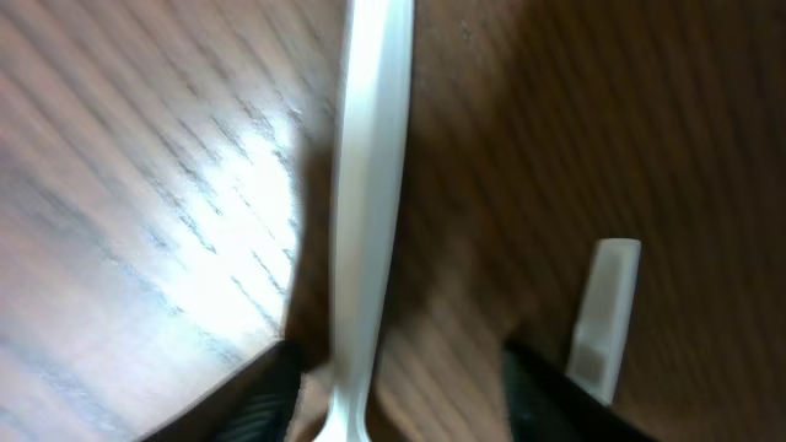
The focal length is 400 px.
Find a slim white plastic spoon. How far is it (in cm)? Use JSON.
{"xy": [372, 136], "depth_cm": 6.8}
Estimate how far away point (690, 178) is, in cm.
7.2
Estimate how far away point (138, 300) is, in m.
0.088
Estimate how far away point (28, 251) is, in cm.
8.3
